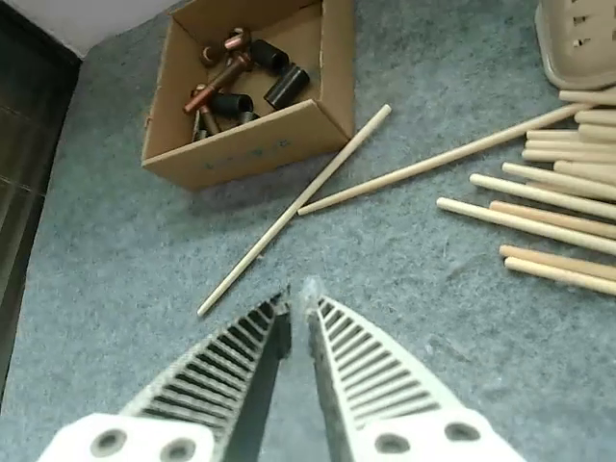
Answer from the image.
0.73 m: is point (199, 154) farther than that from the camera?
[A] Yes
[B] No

B

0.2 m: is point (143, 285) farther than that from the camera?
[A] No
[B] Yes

B

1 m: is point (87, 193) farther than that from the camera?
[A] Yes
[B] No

B

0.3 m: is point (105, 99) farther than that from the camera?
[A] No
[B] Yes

B

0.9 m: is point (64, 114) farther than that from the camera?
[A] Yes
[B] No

B

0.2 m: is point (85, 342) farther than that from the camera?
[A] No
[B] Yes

B

